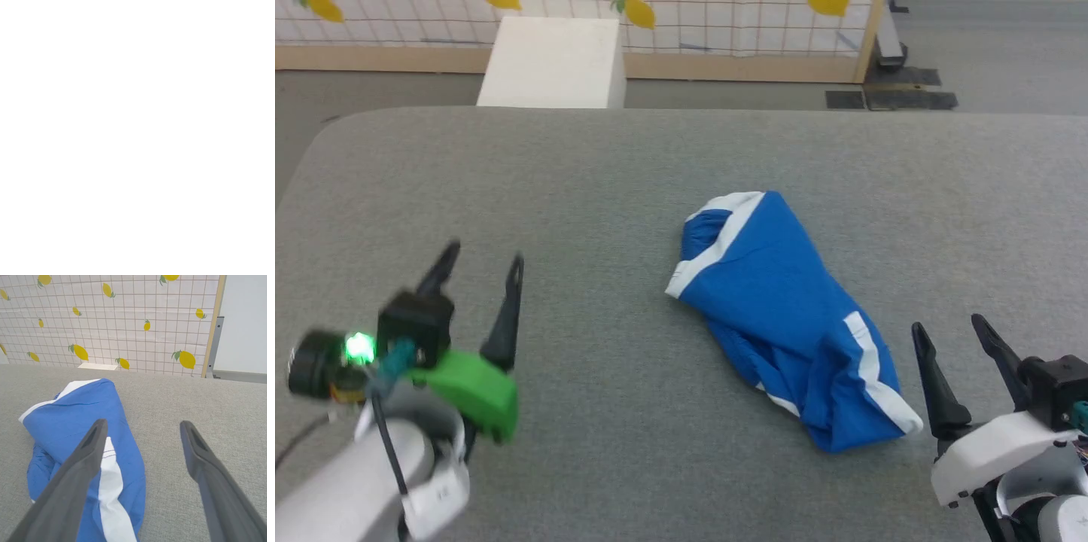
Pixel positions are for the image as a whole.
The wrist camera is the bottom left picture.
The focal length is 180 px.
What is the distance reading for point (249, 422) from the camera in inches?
11.53

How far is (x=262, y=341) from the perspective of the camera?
0.88 meters

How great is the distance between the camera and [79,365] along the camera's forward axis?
1.06 m

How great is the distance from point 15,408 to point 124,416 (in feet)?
0.72

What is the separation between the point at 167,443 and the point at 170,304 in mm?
696

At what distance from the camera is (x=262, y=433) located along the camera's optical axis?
0.28 metres

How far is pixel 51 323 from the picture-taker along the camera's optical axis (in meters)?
0.95

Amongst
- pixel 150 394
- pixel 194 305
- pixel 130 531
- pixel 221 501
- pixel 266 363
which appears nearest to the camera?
pixel 221 501

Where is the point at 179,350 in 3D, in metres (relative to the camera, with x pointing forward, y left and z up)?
(0.859, -0.219, 0.272)

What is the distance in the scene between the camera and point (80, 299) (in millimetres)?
844

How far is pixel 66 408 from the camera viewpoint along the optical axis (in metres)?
0.27

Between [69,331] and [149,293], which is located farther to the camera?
[69,331]

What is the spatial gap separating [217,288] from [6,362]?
1.27 meters

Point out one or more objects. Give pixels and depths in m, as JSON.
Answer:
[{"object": "garment", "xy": [79, 423], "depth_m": 0.252}]

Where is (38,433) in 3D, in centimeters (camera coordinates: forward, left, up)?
(23.9, 12.2, -3.3)

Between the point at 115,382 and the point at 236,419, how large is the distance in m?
0.26

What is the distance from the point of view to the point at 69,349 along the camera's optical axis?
1023mm

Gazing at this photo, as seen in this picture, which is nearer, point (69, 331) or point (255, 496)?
point (255, 496)
